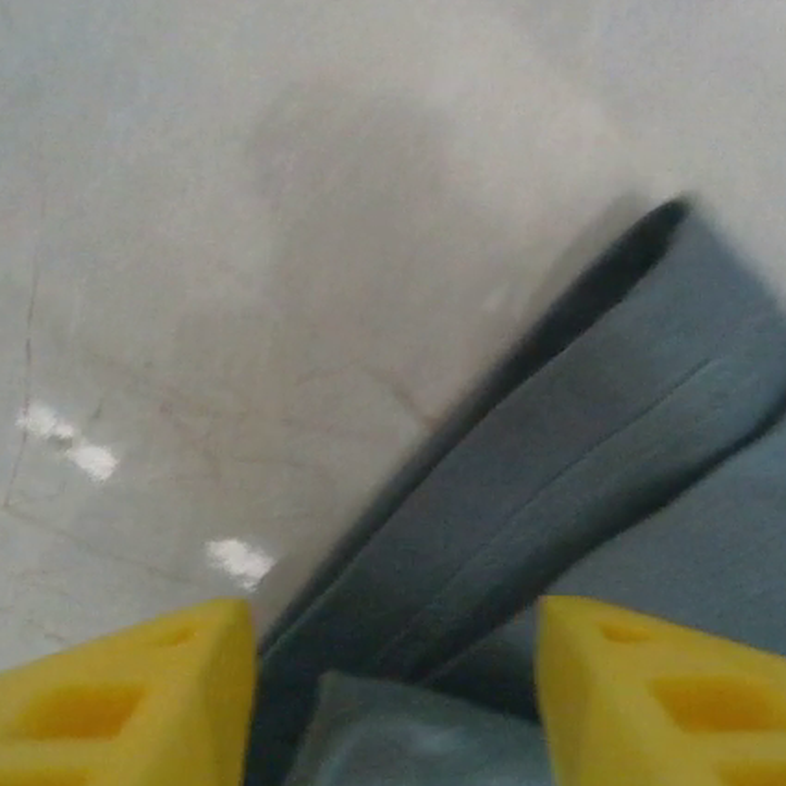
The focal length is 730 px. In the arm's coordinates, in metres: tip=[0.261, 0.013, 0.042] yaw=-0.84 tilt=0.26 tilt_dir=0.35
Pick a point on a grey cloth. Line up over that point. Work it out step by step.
Grey cloth: pixel (385, 742)
Spot straight below the gripper: (381, 562)
Offset right in the image ≈ 0.001 m
Offset up in the image ≈ -0.028 m
Image right, in the arm's axes = (cos(yaw), sin(yaw)) = (cos(-0.84), sin(-0.84)) = (0.667, -0.745)
Image up, in the arm's axes = (-sin(yaw), cos(yaw)) = (0.745, 0.667)
Move = offset right * image right + offset up * image up = 0.001 * (0.667, -0.745) + (-0.028) * (0.745, 0.667) = (-0.020, -0.019) m
Goal = tip + move = (0.261, 0.013) + (-0.020, -0.019) = (0.241, -0.006) m
Length of the move = sqrt((-0.020)^2 + (-0.019)^2) = 0.028 m
Lined up already (within 0.02 m)? 0.028 >= 0.02, so no
